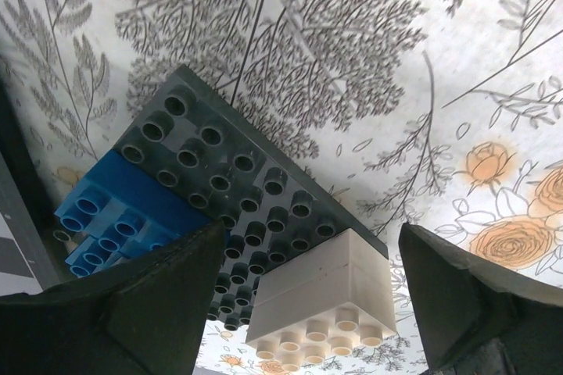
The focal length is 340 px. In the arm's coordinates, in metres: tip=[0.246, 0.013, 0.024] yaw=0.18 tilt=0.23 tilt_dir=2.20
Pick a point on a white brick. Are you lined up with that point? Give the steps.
White brick: at (328, 285)
Going straight down, the gripper lands at: (313, 224)
Offset right in the image ≈ 0.010 m
Offset up in the image ≈ -0.009 m
Image right, in the arm's axes = (cos(yaw), sin(yaw)) = (cos(0.18), sin(0.18)) = (0.984, 0.179)
Image up, in the arm's axes = (-sin(yaw), cos(yaw)) = (-0.179, 0.984)
Move = offset right × image right + offset up × image up = 0.010 × (0.984, 0.179) + (-0.009) × (-0.179, 0.984) = (0.011, -0.007) m
New position = tip + move = (0.246, 0.013) + (0.011, -0.007) = (0.257, 0.006) m
Length of the move = √(0.011² + (-0.007)²) = 0.013 m
Lined up (within 0.02 m)? 0.013 < 0.02, so yes
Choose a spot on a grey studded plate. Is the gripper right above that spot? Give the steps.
Grey studded plate: at (218, 164)
Going straight down, the gripper lands at: (313, 224)
Offset right in the image ≈ -0.038 m
Offset up in the image ≈ 0.031 m
Image right, in the arm's axes = (cos(yaw), sin(yaw)) = (cos(0.18), sin(0.18)) = (0.984, 0.179)
Image up, in the arm's axes = (-sin(yaw), cos(yaw)) = (-0.179, 0.984)
Move = offset right × image right + offset up × image up = -0.038 × (0.984, 0.179) + 0.031 × (-0.179, 0.984) = (-0.043, 0.024) m
New position = tip + move = (0.246, 0.013) + (-0.043, 0.024) = (0.203, 0.037) m
Length of the move = √((-0.043)² + 0.024²) = 0.049 m
Lined up (within 0.02 m)? 0.049 ≥ 0.02, so no
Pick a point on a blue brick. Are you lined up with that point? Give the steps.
Blue brick: at (116, 207)
Going straight down, the gripper lands at: (313, 224)
Offset right in the image ≈ -0.074 m
Offset up in the image ≈ 0.023 m
Image right, in the arm's axes = (cos(yaw), sin(yaw)) = (cos(0.18), sin(0.18)) = (0.984, 0.179)
Image up, in the arm's axes = (-sin(yaw), cos(yaw)) = (-0.179, 0.984)
Move = offset right × image right + offset up × image up = -0.074 × (0.984, 0.179) + 0.023 × (-0.179, 0.984) = (-0.077, 0.009) m
New position = tip + move = (0.246, 0.013) + (-0.077, 0.009) = (0.169, 0.022) m
Length of the move = √((-0.077)² + 0.009²) = 0.078 m
Lined up (within 0.02 m)? 0.078 ≥ 0.02, so no
